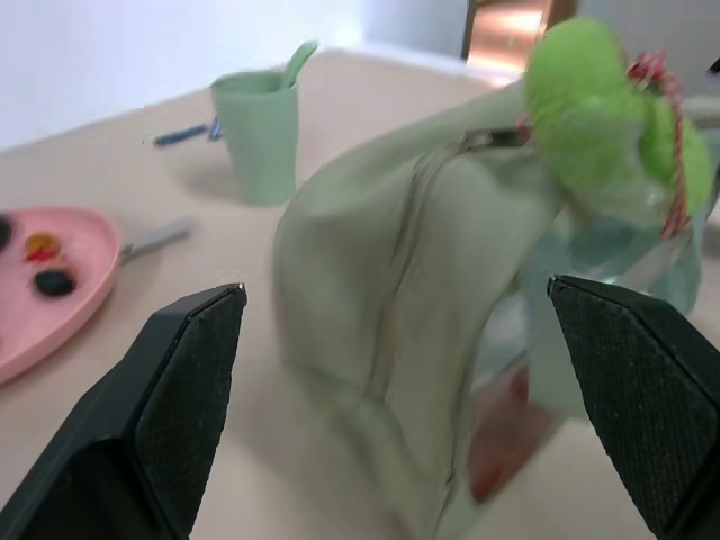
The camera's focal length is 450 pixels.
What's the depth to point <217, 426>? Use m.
0.083 metres
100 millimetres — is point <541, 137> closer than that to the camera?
No
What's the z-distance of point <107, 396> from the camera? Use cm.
6.2 centimetres
